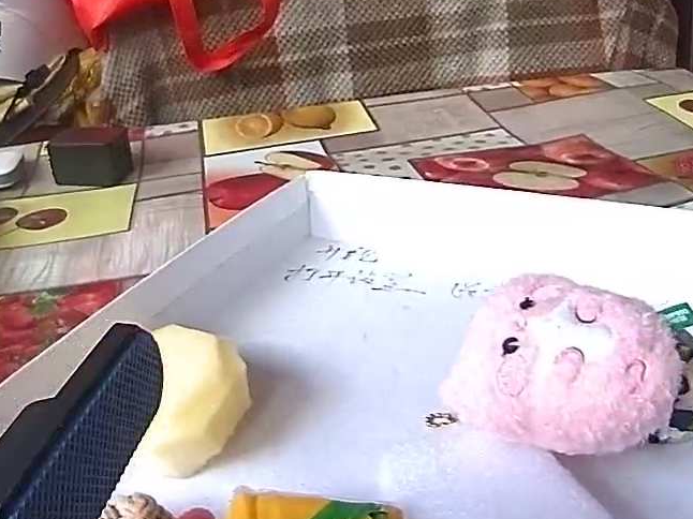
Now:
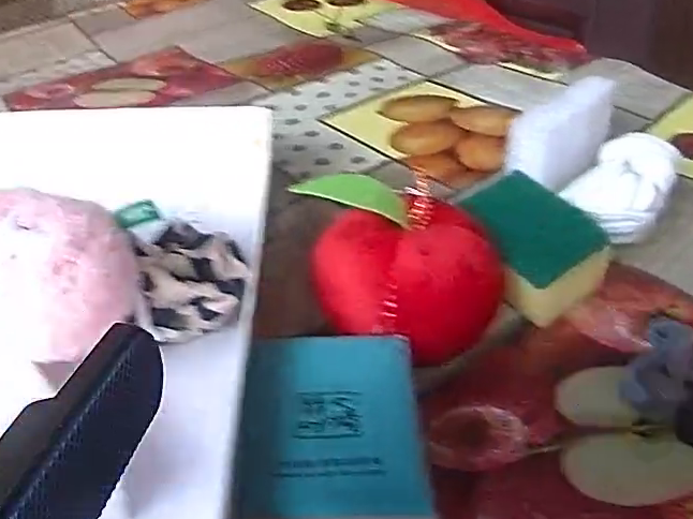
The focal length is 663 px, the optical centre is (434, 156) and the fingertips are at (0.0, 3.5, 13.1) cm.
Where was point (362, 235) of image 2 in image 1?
out of view
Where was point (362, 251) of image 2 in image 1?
out of view
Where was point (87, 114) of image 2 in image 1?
[521, 196]
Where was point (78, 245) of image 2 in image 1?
[646, 345]
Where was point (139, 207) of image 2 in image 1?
[680, 309]
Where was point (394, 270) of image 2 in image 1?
out of view
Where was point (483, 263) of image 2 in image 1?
out of view
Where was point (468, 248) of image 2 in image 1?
out of view
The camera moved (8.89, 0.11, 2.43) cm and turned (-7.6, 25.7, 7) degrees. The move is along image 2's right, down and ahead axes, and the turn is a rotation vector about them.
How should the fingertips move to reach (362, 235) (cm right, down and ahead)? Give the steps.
Same point in image 1: out of view, so can't triangulate
Depth by eye ≈ 22.8 cm
Right of the camera = (x − centre x) × depth / focal length = (362 − 434) × 22.8 / 663 = -2.5 cm
Down from the camera = (y − centre y) × depth / focal length = (235 − 156) × 22.8 / 663 = 2.7 cm
Offset = (right, down, depth) − fingertips = (-2.5, 2.7, 22.8) − (0.0, 3.5, 13.1) = (-2.5, -0.8, 9.7) cm
Between the fingers? no
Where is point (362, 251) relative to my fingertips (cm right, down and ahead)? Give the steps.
Same point in image 1: out of view, so can't triangulate
Depth by eye ≈ 22.3 cm
Right of the camera = (x − centre x) × depth / focal length = (362 − 434) × 22.3 / 663 = -2.4 cm
Down from the camera = (y − centre y) × depth / focal length = (251 − 156) × 22.3 / 663 = 3.2 cm
Offset = (right, down, depth) − fingertips = (-2.4, 3.2, 22.3) − (0.0, 3.5, 13.1) = (-2.4, -0.3, 9.2) cm
Between the fingers? no
